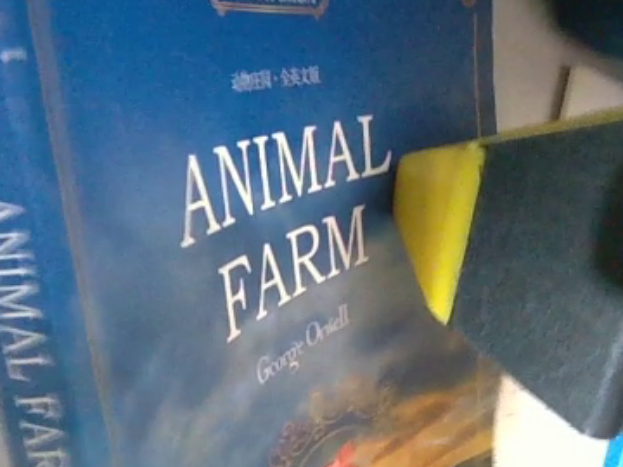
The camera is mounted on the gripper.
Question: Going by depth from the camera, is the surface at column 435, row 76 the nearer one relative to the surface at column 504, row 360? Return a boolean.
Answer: false

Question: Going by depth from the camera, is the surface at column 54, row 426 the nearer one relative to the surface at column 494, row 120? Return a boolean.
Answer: true

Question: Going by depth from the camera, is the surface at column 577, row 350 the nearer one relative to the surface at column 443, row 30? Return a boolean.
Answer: true

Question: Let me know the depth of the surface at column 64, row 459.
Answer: 7.0 cm

